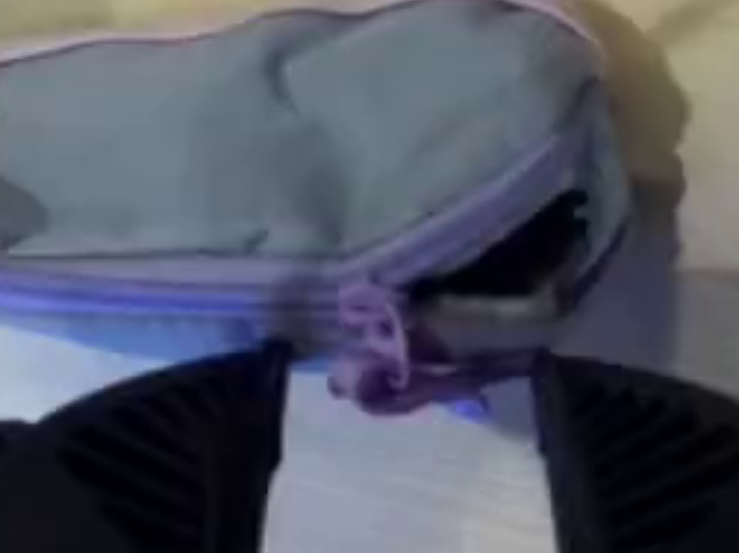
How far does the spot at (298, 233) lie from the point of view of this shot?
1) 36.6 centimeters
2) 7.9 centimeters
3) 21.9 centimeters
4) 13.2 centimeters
3
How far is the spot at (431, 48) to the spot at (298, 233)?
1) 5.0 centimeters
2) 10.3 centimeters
1
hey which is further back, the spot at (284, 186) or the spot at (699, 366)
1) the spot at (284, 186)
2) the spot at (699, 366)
2
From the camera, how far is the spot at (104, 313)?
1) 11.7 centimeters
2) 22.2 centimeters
2
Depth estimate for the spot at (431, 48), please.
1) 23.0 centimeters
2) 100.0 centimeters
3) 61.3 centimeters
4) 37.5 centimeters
1
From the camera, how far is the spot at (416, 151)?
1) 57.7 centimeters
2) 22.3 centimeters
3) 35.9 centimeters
2
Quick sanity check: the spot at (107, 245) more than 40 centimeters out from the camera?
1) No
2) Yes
1
